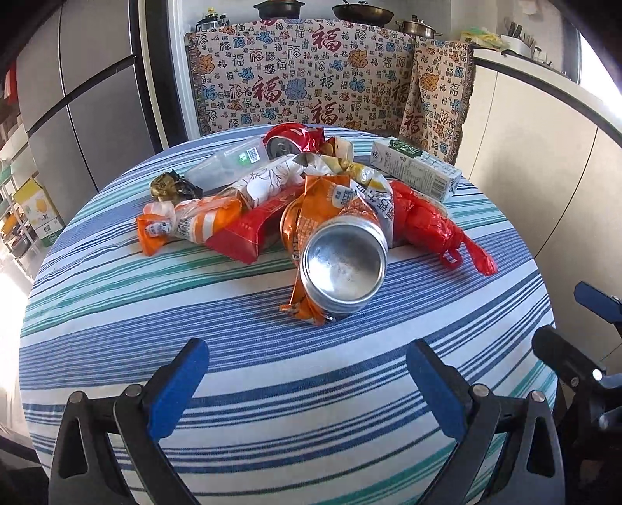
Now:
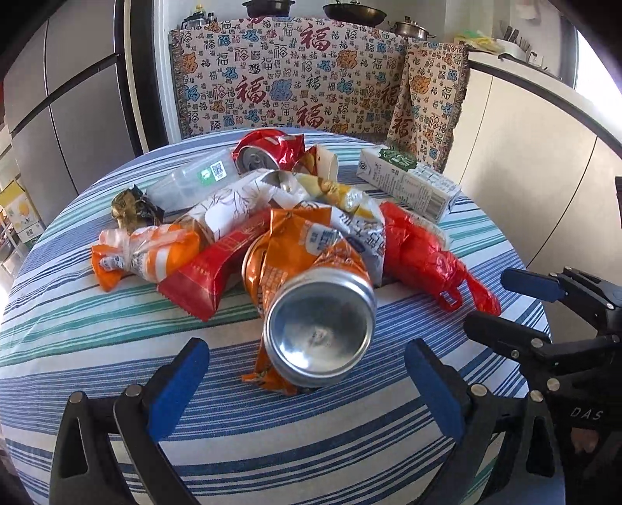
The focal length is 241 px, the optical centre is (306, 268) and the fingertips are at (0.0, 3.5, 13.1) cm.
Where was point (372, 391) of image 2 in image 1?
[388, 326]
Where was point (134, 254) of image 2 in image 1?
[182, 219]
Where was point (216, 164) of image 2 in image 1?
[251, 149]
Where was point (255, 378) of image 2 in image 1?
[290, 308]
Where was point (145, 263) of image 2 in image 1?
[193, 225]
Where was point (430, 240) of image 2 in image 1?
[432, 209]
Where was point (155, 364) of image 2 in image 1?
[199, 309]
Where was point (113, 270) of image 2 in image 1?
[158, 235]
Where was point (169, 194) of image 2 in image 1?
[208, 175]
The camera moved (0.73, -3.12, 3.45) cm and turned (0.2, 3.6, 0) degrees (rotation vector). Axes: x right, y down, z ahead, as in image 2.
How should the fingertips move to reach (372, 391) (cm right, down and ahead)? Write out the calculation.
In image 1: (388, 326)
Lens distortion: too large to triangulate
Depth by eye ≈ 12.4 cm
Right of the camera ≈ 3.9 cm
Down from the camera ≈ 7.2 cm
From the fingertips = (right, down, depth) − fingertips = (3.9, 7.2, 12.4) − (0.0, 3.5, 13.1) = (3.9, 3.7, -0.7) cm
If I closed now, would that point be between the fingertips? no
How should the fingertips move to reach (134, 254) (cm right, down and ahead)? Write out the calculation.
In image 1: (182, 219)
Lens distortion: too large to triangulate
Depth by eye ≈ 14.2 cm
Right of the camera ≈ -12.5 cm
Down from the camera ≈ -1.0 cm
From the fingertips = (right, down, depth) − fingertips = (-12.5, -1.0, 14.2) − (0.0, 3.5, 13.1) = (-12.5, -4.5, 1.1) cm
If I closed now, would that point be between the fingertips? no
